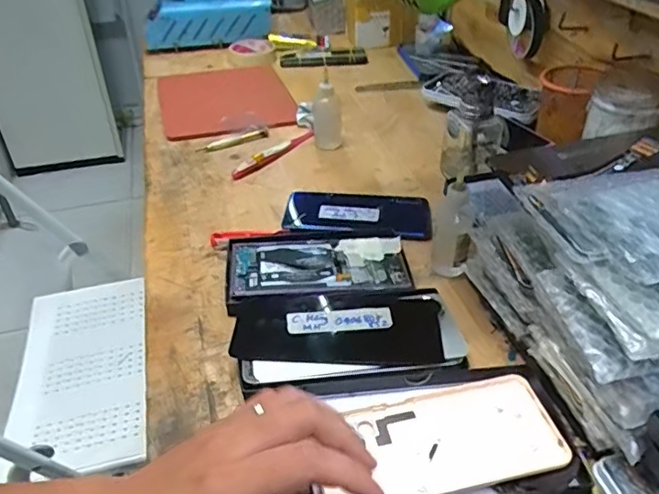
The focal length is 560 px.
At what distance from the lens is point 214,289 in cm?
51.1

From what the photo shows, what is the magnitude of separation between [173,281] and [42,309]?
493 mm

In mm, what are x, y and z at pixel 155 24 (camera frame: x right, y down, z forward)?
(-295, -377, 948)

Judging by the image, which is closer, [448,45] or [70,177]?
[448,45]

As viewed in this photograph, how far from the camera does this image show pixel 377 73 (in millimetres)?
969

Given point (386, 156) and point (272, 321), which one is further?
point (386, 156)

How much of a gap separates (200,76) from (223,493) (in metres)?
0.790

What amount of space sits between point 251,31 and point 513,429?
872mm

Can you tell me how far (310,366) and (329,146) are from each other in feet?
1.220

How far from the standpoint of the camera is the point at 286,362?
1.390ft

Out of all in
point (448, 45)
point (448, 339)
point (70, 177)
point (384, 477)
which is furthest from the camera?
point (70, 177)

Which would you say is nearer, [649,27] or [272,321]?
[272,321]

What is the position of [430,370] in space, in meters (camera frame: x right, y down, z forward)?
(0.076, 0.093, 0.420)

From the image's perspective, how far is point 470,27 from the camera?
0.913 metres

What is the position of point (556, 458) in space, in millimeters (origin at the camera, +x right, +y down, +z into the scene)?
(146, 137, 361)

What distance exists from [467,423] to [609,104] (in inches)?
14.85

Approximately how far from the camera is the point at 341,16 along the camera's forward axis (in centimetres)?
104.1

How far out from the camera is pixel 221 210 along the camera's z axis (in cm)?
61.8

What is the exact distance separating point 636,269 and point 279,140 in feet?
1.677

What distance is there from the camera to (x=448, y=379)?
16.44 inches

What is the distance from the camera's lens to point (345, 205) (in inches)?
23.93

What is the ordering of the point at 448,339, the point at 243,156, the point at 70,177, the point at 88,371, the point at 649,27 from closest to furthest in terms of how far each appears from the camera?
the point at 448,339 < the point at 649,27 < the point at 243,156 < the point at 88,371 < the point at 70,177

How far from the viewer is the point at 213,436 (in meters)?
0.290
